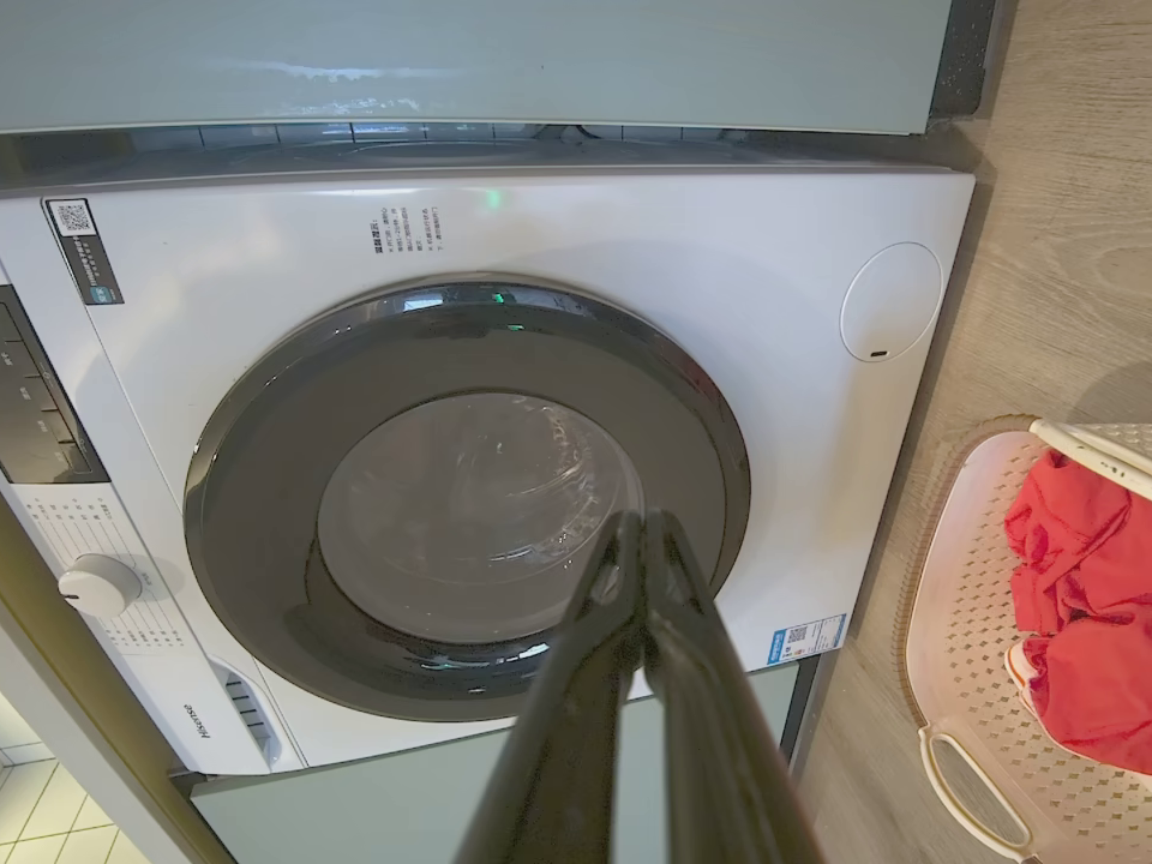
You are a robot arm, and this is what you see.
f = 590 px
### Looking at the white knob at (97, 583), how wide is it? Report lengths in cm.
5.4 cm

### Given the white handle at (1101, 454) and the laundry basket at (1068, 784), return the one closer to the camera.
the white handle

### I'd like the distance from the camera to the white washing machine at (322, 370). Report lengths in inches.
16.2 in

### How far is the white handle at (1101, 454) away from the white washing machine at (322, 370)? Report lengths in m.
0.474 m

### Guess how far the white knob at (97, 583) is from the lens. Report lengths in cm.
46.4 cm

